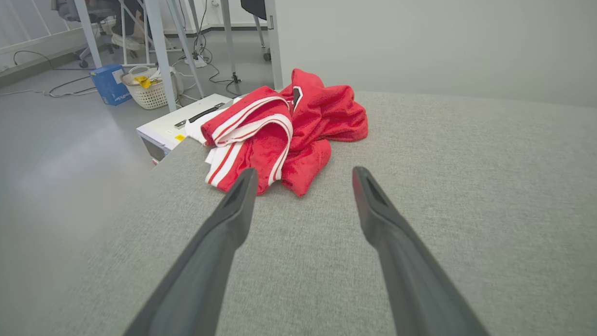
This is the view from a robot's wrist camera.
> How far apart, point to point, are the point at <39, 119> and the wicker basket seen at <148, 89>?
It's about 70.6cm.
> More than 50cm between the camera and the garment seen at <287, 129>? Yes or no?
no
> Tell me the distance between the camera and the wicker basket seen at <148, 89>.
Looks like 105.5cm.
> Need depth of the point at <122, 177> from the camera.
About 81.3cm from the camera.
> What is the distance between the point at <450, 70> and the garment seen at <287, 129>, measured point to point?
My estimate is 52.4cm.
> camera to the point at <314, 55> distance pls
Depth: 61.5cm.
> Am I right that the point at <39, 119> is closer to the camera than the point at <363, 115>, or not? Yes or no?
no
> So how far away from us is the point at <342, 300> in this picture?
Roughly 16.5cm.
